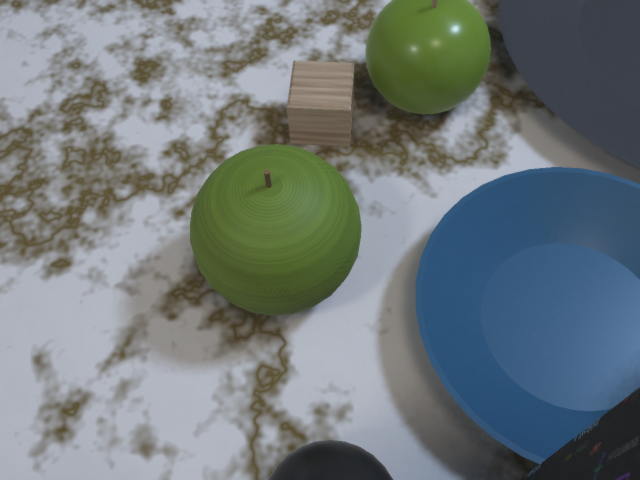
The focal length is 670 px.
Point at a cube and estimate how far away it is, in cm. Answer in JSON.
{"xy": [321, 103], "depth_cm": 36.2}
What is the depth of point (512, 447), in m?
0.280
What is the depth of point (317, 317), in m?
0.338
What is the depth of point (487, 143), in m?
0.389
